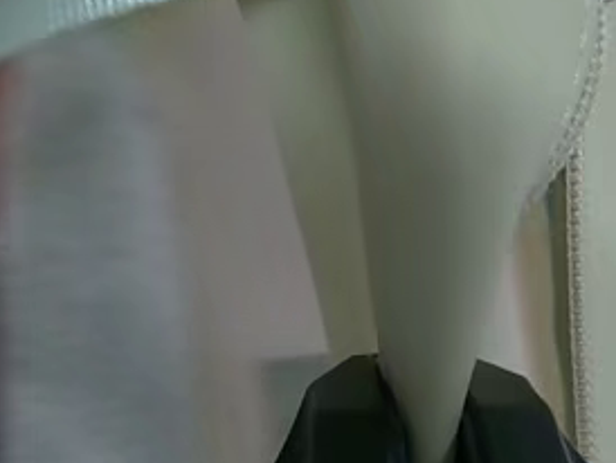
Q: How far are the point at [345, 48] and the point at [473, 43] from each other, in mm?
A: about 12mm
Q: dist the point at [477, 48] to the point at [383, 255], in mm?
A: about 21mm
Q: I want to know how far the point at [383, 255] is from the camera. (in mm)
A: about 79mm
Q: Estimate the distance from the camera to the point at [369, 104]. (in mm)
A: about 83mm
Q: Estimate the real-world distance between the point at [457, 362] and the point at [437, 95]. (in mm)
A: about 24mm
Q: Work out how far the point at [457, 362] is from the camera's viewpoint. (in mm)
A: about 75mm
